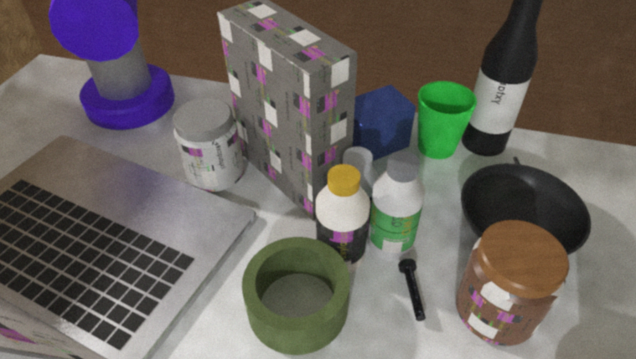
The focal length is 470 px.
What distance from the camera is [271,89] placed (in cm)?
47.6

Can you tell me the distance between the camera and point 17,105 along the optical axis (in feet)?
2.34

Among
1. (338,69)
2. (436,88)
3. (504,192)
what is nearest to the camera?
(338,69)

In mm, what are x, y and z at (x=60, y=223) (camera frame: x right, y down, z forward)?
(-290, 50, 539)

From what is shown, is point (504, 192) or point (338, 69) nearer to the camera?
point (338, 69)

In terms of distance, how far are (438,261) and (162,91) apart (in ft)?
1.46

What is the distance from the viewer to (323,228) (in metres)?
0.46

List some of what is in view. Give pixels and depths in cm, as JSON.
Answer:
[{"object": "bottle", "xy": [507, 69], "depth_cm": 53.3}, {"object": "laptop", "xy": [90, 260], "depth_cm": 50.4}, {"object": "block", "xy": [383, 121], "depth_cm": 58.0}, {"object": "box", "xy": [289, 96], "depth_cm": 45.5}]

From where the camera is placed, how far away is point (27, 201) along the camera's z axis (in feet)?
1.85

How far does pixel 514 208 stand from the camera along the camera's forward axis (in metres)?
0.56

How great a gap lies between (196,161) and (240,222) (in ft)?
0.28

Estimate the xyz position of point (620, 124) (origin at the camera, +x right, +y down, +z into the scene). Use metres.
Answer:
(1.355, -0.248, 2.098)

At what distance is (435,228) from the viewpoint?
545 millimetres

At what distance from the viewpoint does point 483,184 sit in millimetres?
562

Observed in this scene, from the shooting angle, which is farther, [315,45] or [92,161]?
[92,161]

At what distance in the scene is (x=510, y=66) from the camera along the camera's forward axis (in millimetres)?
529

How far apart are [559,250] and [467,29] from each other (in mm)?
2558

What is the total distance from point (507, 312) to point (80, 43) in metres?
0.56
